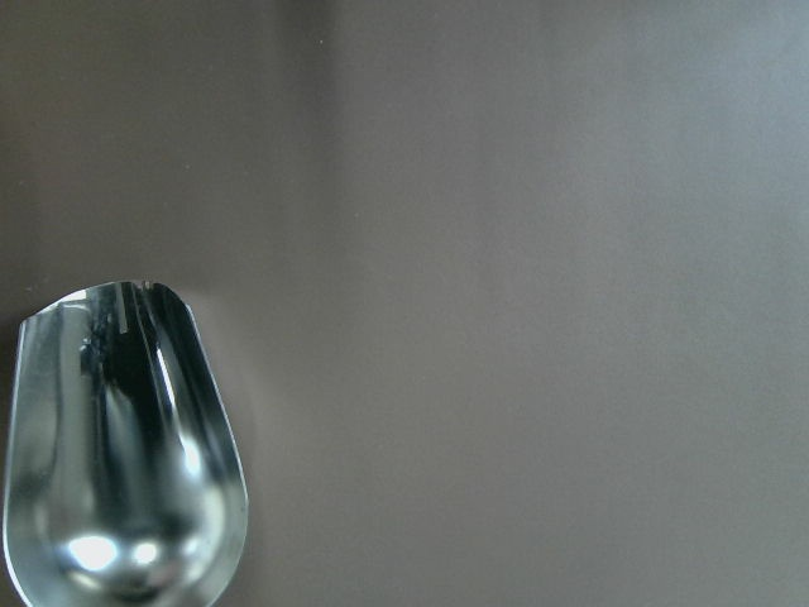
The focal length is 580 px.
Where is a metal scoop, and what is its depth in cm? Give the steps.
Position in the image: (124, 512)
Edge pixels: (9, 444), (234, 444)
Apparent span = 234 - 9 = 225 px
Real span ~ 9.0 cm
Distance = focal length * real span / apparent span = 580 * 9.0 / 225 = 23.2 cm
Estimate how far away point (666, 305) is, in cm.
30.5
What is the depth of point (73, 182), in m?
0.261
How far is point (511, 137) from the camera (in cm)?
28.6
